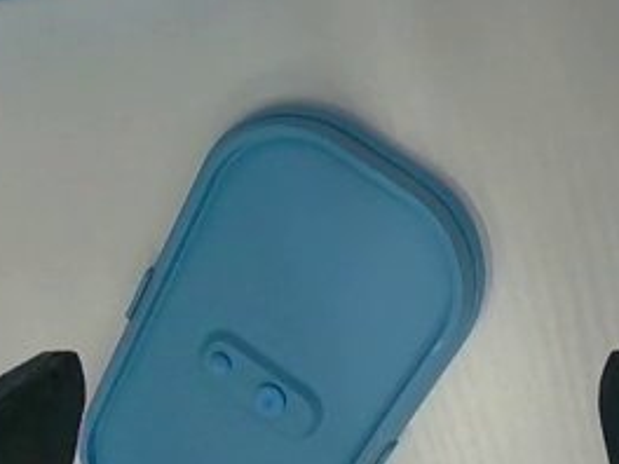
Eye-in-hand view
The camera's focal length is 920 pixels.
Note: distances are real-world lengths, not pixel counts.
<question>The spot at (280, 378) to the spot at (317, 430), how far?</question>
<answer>2.2 cm</answer>
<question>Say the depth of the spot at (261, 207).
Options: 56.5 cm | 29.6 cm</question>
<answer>29.6 cm</answer>
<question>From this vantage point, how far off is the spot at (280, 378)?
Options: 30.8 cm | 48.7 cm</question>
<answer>30.8 cm</answer>
